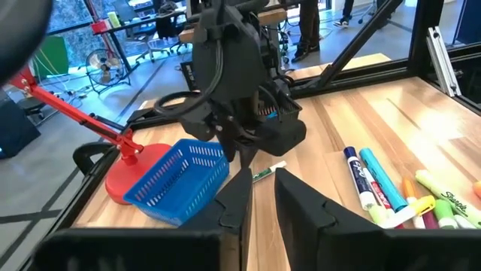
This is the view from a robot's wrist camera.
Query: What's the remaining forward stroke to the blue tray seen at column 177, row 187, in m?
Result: 0.280 m.
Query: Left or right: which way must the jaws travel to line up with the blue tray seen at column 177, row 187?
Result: Left.
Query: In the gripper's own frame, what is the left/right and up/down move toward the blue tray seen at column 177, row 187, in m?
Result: Left by 0.126 m, down by 0.174 m.
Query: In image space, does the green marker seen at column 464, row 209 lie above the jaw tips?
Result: No.
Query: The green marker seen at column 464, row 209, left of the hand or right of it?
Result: Right.
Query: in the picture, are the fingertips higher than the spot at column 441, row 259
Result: Yes.
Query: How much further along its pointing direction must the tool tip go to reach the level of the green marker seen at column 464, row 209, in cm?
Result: 13.5 cm.
